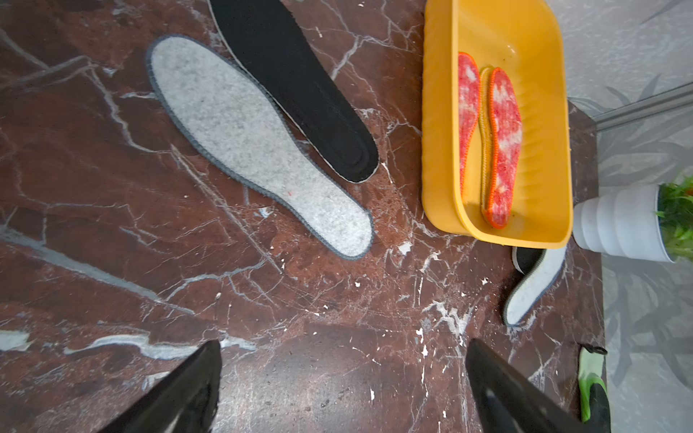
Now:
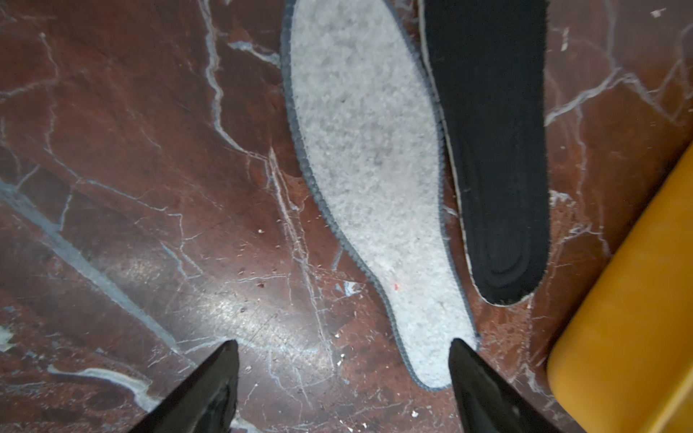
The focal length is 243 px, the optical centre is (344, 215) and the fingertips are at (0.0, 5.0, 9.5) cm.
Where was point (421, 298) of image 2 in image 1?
[312, 197]
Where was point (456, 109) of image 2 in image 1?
[271, 83]
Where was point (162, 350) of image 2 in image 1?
[148, 304]
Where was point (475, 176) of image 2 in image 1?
[304, 114]
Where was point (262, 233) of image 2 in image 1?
[187, 197]
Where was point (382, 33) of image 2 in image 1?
[209, 61]
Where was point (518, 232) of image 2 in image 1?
[351, 137]
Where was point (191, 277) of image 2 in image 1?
[150, 243]
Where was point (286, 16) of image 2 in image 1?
[148, 70]
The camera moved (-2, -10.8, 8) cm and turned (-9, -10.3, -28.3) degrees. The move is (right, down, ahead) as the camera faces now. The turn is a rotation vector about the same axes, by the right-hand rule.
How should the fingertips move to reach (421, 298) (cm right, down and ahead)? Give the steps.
Same point in image 1: (312, 197)
Lens distortion: small
Without the rotation = (312, 197) rotated by (9, 10.3, 28.3) degrees = (376, 157)
Shift in y = 157 - 298 = -141 px
Pixels from centre = 157 - 215 = -58 px
Depth = (focal length × move down - pixels from centre × move ahead) / shift = (243 × (-10.8) - (-58) × 8) / (-141) = (-2624.4 - (-464)) / (-141) = -2160.4 / (-141) = 15.3 cm
Right of the camera ≈ 4.8 cm
Down from the camera ≈ 4.9 cm
From the fingertips = (right, down, depth) - fingertips = (4.8, 4.9, 15.3) - (0.0, 5.0, 9.5) = (4.8, -0.1, 5.8) cm
Between the fingers? no
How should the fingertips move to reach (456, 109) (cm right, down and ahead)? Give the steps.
Same point in image 1: (271, 83)
Lens distortion: small, but non-square pixels can throw off triangulation
Depth ≈ 13.6 cm
Right of the camera ≈ 6.2 cm
Down from the camera ≈ -5.6 cm
From the fingertips = (right, down, depth) - fingertips = (6.2, -5.6, 13.6) - (0.0, 5.0, 9.5) = (6.2, -10.6, 4.1) cm
Between the fingers? no
